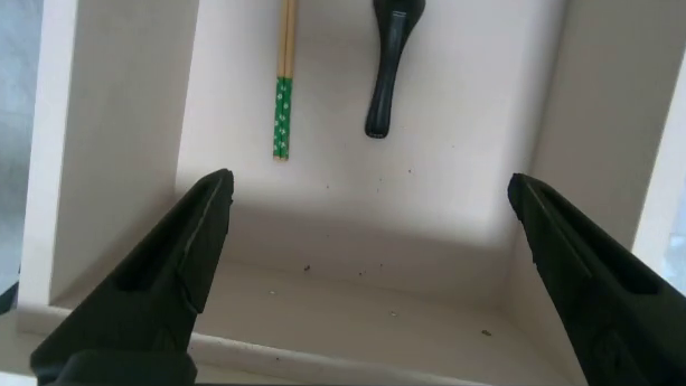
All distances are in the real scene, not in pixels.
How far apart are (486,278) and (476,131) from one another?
0.140m

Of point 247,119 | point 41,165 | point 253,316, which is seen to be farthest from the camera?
point 247,119

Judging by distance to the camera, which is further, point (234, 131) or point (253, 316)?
point (234, 131)

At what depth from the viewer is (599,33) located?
10.97 inches

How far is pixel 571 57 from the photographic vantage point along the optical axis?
311 millimetres

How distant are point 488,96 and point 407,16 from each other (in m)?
0.105

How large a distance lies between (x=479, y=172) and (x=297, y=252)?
18.6 cm

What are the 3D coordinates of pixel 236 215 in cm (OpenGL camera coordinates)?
(-9.9, -2.1, -34.1)

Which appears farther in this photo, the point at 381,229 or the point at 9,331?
the point at 381,229

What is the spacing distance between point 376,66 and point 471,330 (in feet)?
0.791

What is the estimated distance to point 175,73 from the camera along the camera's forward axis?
0.305 m

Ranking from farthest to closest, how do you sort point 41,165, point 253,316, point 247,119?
point 247,119 > point 253,316 > point 41,165

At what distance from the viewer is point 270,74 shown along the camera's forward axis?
0.330 m

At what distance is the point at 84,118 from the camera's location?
212mm

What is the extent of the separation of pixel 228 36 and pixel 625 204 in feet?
1.082

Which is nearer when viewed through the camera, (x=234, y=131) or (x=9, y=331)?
(x=9, y=331)

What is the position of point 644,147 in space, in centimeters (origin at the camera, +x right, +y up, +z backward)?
(18.3, 2.8, -21.9)

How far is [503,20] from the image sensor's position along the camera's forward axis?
332 mm

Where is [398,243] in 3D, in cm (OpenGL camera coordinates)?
(5.2, -4.7, -34.5)

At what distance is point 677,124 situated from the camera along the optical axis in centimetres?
20.7

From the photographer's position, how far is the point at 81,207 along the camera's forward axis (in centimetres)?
22.3

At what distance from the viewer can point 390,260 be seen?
13.62 inches

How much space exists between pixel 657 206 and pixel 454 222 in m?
0.155
